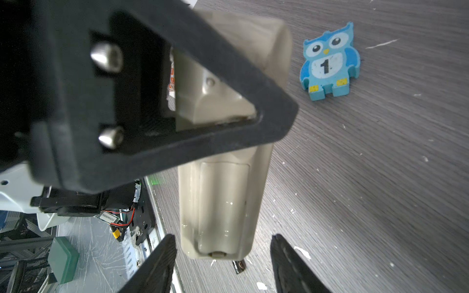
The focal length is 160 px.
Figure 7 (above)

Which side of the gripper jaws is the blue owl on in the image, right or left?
right
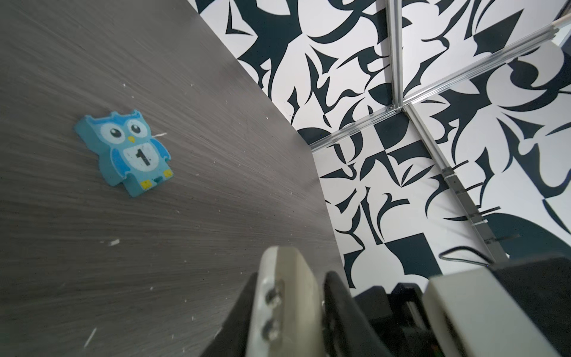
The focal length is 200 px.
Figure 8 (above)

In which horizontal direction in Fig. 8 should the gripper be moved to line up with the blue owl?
left
